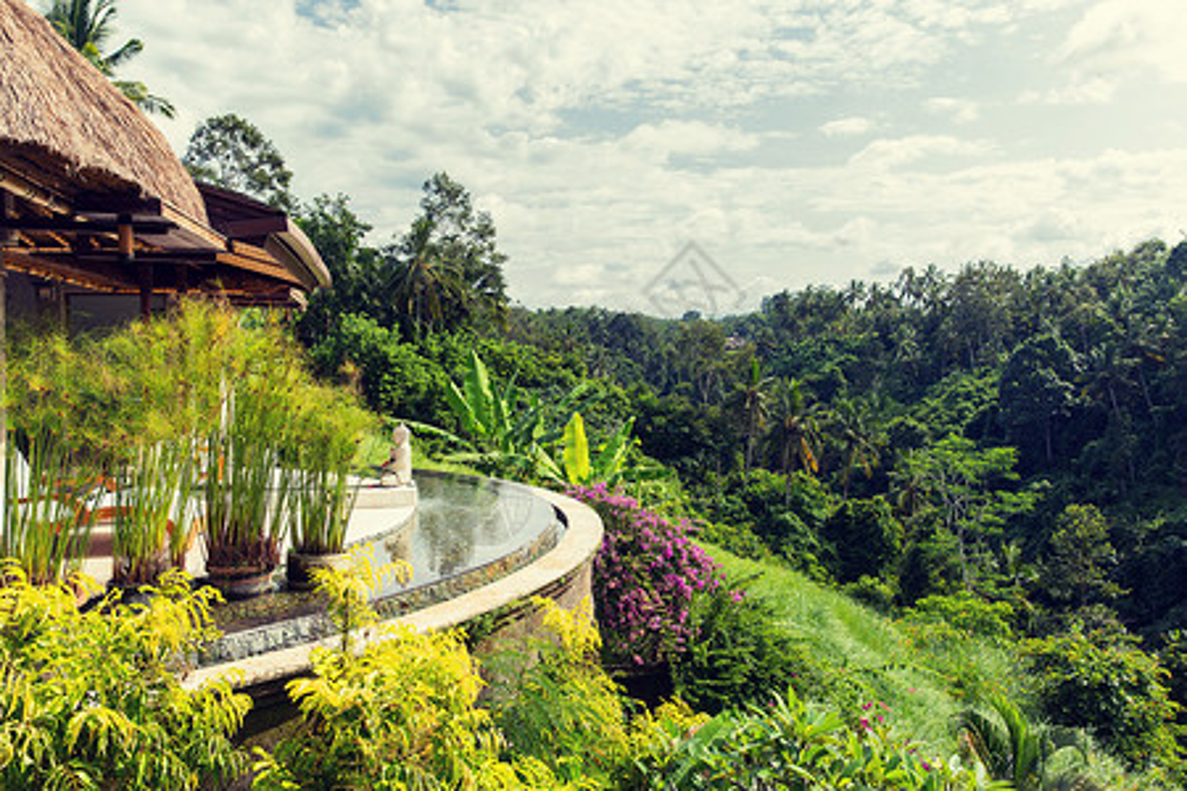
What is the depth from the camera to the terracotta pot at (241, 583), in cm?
412.5
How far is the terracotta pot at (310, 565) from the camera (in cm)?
434.0
